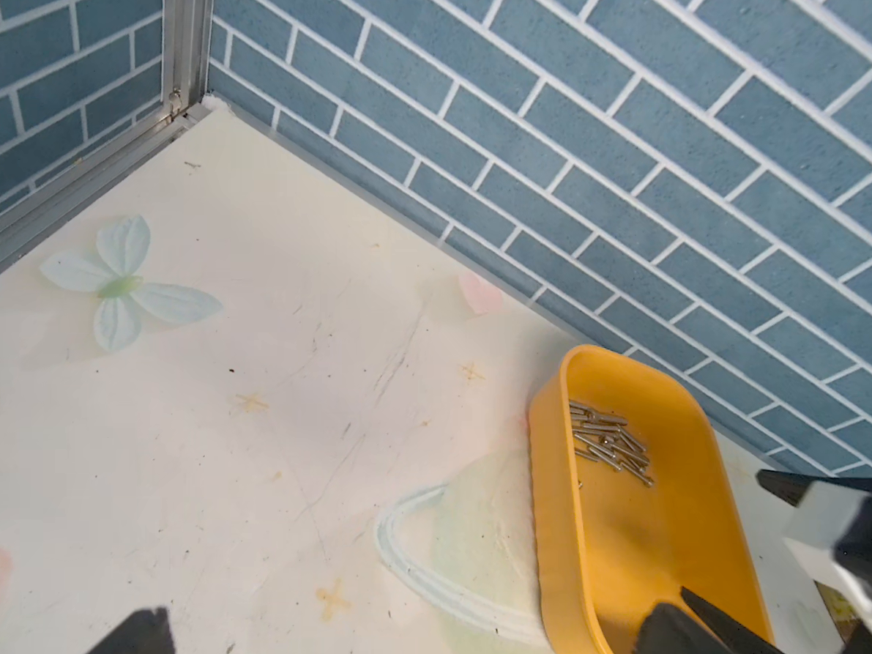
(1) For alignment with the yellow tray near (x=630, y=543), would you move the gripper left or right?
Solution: right
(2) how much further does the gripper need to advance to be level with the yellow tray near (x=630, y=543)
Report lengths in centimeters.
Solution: 24.1
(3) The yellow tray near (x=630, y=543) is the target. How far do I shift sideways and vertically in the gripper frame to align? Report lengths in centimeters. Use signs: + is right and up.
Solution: [19.8, -25.5]
